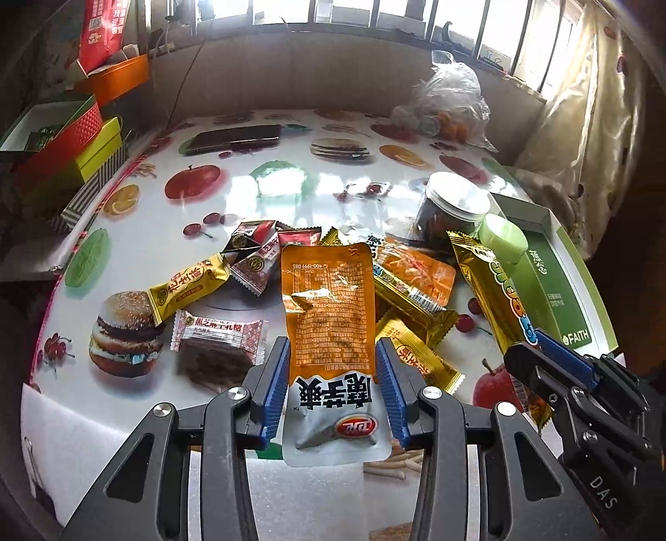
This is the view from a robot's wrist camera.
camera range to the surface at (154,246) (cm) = 22.4
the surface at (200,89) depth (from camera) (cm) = 41.3
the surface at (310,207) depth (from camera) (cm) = 27.4
